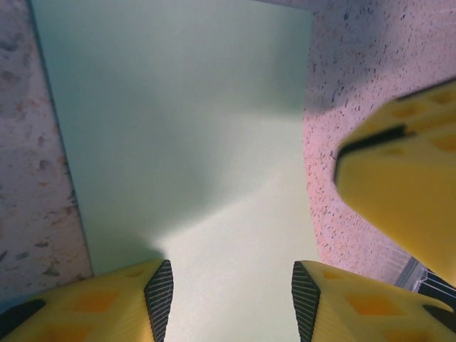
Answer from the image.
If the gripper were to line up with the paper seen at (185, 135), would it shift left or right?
From what I can see, left.

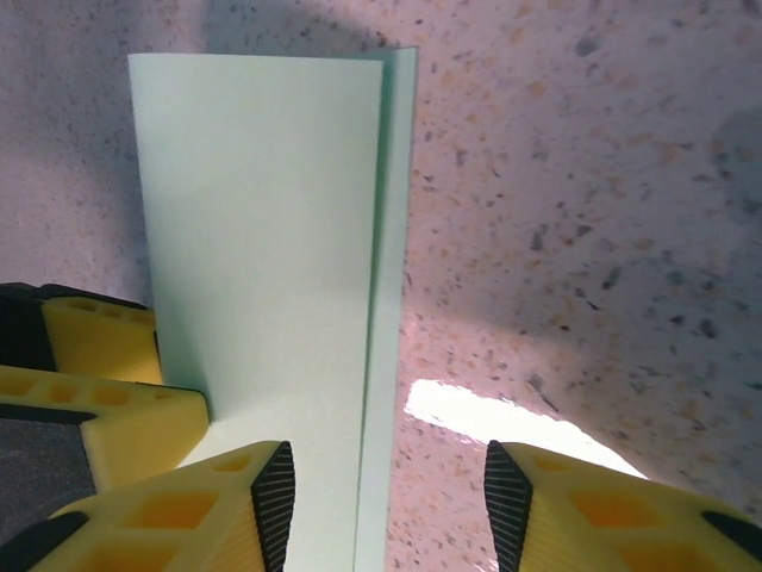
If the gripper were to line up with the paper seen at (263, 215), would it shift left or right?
From what I can see, left.

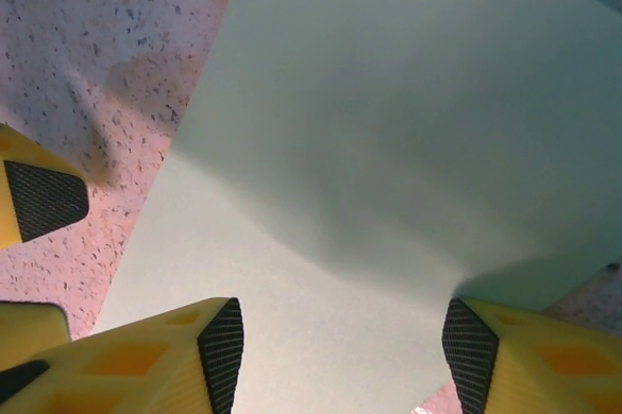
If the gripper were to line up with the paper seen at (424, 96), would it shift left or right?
From what I can see, right.

